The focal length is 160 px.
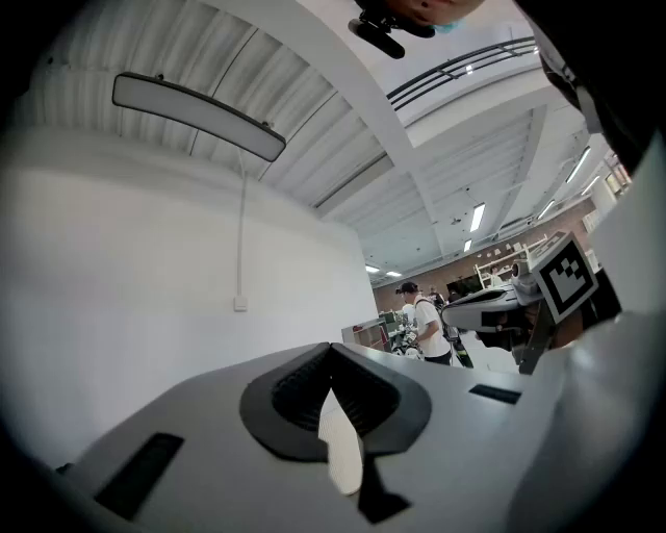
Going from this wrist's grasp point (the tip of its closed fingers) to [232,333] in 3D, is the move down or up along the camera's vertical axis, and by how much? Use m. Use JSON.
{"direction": "down", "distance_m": 0.359}

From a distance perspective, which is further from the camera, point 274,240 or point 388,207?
point 388,207

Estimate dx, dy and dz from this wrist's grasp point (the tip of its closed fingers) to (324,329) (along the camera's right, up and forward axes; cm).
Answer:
(-5.4, -53.5, 130.9)

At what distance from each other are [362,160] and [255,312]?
1.740m

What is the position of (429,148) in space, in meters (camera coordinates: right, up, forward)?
(0.936, 1.113, 1.112)

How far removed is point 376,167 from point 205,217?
5.456 ft

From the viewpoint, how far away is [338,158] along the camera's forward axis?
1.398 metres

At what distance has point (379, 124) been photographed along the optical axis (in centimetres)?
92.5

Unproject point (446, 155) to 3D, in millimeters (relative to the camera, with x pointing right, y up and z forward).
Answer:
(1430, 1357, 1400)

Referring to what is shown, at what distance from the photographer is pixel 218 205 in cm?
102.4

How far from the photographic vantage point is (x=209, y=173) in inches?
40.32

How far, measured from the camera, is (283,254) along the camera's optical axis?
1.374 metres

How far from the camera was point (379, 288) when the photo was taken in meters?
4.944

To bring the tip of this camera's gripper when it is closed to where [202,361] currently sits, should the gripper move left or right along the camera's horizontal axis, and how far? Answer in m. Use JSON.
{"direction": "left", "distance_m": 0.710}

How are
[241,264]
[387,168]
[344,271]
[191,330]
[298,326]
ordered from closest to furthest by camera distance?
[191,330] < [241,264] < [298,326] < [387,168] < [344,271]

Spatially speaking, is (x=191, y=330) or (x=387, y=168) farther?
(x=387, y=168)

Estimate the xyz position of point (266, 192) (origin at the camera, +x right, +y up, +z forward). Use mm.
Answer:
(-638, 774, 1466)

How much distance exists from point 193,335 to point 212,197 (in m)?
1.001

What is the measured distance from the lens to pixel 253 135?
734mm

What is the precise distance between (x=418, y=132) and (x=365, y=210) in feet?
4.294

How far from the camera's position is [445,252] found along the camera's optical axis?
4.588m

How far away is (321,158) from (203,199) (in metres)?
1.117

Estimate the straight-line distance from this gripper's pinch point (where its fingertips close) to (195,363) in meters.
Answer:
1.012

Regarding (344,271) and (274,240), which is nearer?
(274,240)

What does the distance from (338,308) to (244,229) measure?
121.2cm

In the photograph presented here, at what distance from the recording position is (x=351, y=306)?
1.869m

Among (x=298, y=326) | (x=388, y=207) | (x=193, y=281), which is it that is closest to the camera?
(x=193, y=281)
